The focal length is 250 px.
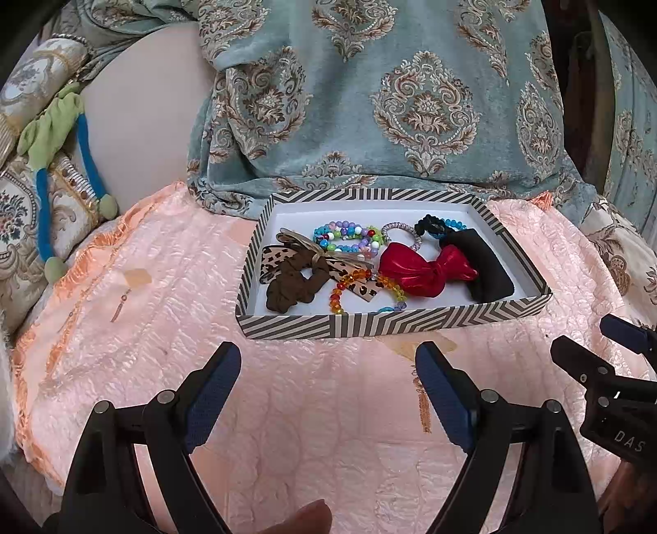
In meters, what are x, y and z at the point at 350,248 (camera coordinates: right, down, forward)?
(0.026, -0.033, 0.300)

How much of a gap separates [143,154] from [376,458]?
748 millimetres

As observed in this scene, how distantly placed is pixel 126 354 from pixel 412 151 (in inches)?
20.17

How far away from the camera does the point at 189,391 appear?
70 millimetres

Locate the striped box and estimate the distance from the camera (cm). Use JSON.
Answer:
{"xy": [394, 325], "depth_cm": 20.7}

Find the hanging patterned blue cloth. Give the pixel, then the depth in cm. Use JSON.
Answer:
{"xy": [411, 103], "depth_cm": 36.9}

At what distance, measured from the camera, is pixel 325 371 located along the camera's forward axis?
0.640ft

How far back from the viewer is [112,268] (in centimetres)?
30.0

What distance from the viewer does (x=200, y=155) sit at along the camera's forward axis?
405 millimetres

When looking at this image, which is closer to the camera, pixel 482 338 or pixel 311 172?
pixel 482 338

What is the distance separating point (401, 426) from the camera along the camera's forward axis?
0.156 meters

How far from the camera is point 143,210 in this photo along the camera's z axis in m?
0.424

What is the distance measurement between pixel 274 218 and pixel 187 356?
227mm

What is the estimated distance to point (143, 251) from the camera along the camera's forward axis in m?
0.330

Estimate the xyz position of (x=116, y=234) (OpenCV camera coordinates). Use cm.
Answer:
(-45.1, -8.8, 39.0)

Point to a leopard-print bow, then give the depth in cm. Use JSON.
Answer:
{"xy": [287, 252], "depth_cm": 29.1}

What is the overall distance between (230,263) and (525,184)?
0.601 meters

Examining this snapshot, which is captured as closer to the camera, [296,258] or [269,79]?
[296,258]

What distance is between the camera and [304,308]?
244 millimetres

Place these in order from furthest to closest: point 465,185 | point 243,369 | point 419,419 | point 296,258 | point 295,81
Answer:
point 465,185
point 295,81
point 296,258
point 243,369
point 419,419
